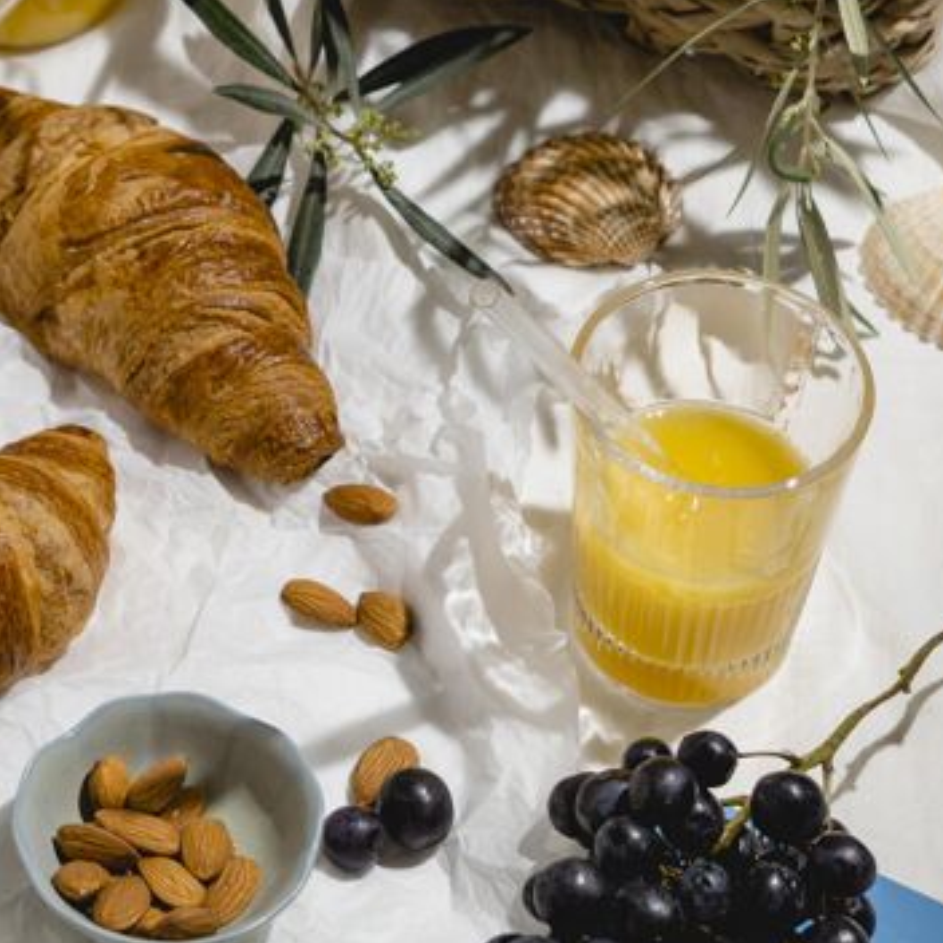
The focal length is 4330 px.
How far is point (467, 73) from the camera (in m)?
1.344
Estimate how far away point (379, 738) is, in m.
1.166
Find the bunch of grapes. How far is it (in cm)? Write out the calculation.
Location: (697, 909)
Edges: (526, 904), (874, 920)
Size in pixels = √((874 − 526)² + (920 − 904)²) = 348 px
True size ≈ 8.7 cm
Distance = focal length × true size ÷ size in pixels = 4330 × 8.7 ÷ 348 = 108.2 cm
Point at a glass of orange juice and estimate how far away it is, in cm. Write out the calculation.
Location: (708, 480)
Edges: (665, 700), (746, 277)
Size in pixels = √((746 − 665)² + (700 − 277)²) = 431 px
True size ≈ 11.7 cm
Distance = focal length × true size ÷ size in pixels = 4330 × 11.7 ÷ 431 = 117.5 cm
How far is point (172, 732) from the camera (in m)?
1.139
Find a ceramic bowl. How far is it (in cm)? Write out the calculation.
Location: (215, 764)
Edges: (17, 796), (322, 810)
Size in pixels = √((322 − 17)² + (810 − 796)²) = 305 px
True size ≈ 8.0 cm
Distance = focal length × true size ÷ size in pixels = 4330 × 8.0 ÷ 305 = 113.6 cm
